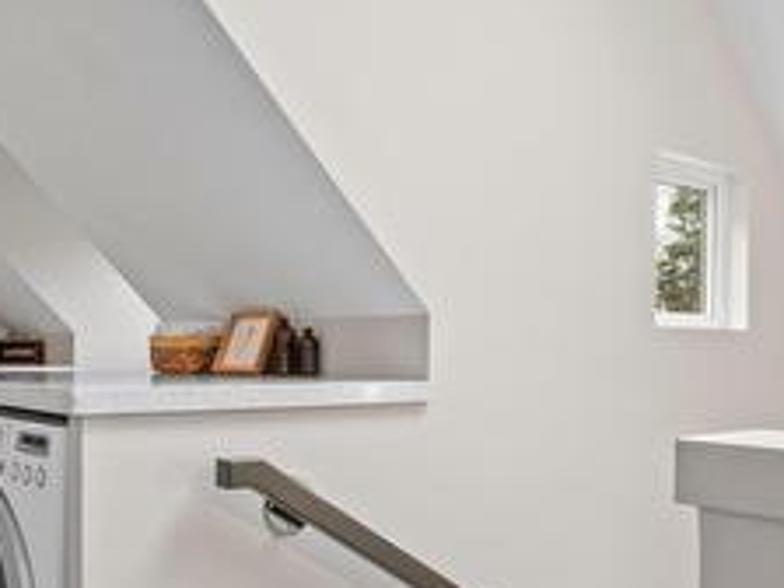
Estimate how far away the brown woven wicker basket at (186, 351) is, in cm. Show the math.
Edges: (149, 349), (220, 346)
True size ≈ 22.7 cm
Size in pixels = √((220 − 149)² + (349 − 346)²) = 71 px
Focal length ≈ 890 px
Distance from the camera = focal length × true size ÷ size in pixels = 890 × 22.7 ÷ 71 = 284.5 cm
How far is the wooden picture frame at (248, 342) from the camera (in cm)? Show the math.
Edges: (212, 370), (284, 318)
True size ≈ 26.5 cm
Size in pixels = √((284 − 212)² + (370 − 318)²) = 89 px
Distance from the camera = focal length × true size ÷ size in pixels = 890 × 26.5 ÷ 89 = 265.0 cm
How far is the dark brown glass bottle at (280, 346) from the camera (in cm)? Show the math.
Edges: (287, 318), (275, 375)
True size ≈ 17.3 cm
Size in pixels = √((287 − 275)² + (375 − 318)²) = 58 px
Distance from the camera = focal length × true size ÷ size in pixels = 890 × 17.3 ÷ 58 = 265.5 cm
